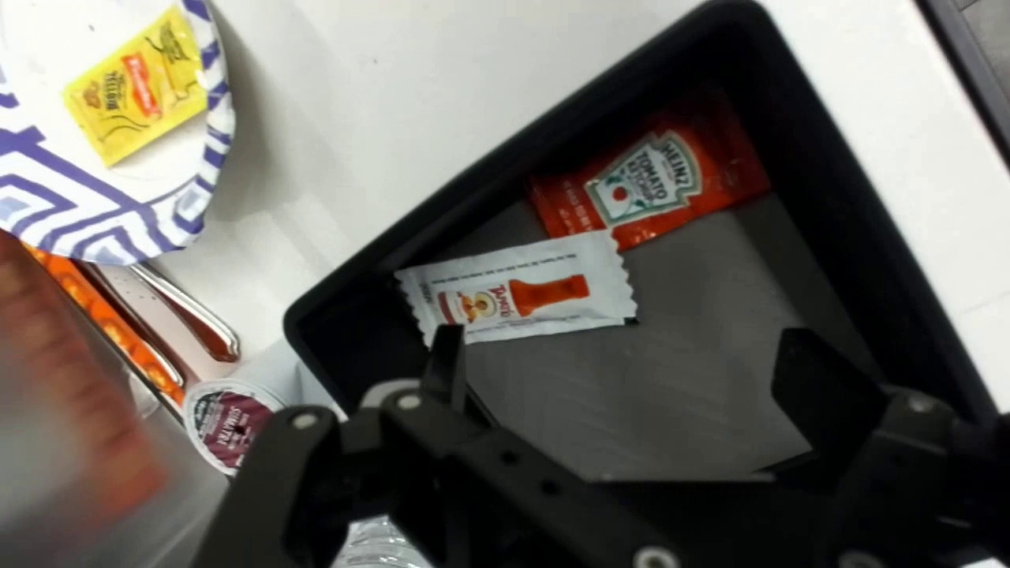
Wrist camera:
Q: Width across the ketchup packet at pixel (678,170), please.
[1] 2.6 in
[2] 4.8 in
[3] 9.0 in
[4] 1.4 in
A: 4
Q: What's your best estimate of how long the ketchup packet at pixel (678,170) is?
[1] 2.7 in
[2] 4.4 in
A: 1
Q: Please determine how far apart the ketchup packet at pixel (678,170) and the yellow sachet at pixel (138,95) are.
[1] 14.2 in
[2] 4.5 in
[3] 8.0 in
A: 3
